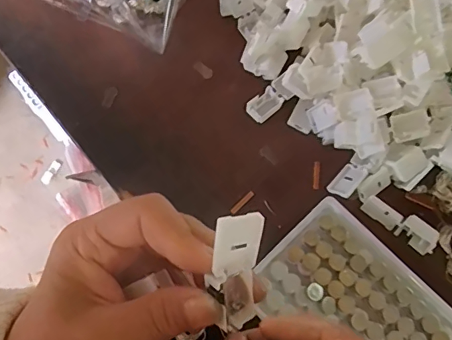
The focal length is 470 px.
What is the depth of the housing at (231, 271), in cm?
19.8
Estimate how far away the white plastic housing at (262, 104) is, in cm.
37.0
